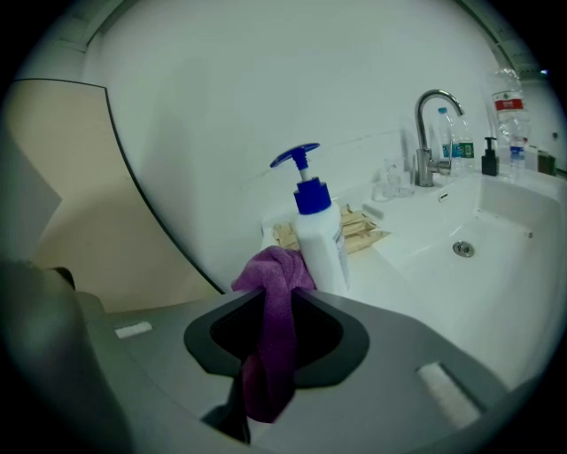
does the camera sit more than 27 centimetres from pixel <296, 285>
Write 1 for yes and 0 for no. 0
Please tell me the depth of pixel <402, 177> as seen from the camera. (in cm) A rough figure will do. 31
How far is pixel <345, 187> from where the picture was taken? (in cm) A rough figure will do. 34
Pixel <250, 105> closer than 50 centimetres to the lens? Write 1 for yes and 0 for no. 1
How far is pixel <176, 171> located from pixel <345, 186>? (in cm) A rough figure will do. 50
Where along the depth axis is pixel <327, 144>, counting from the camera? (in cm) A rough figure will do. 31
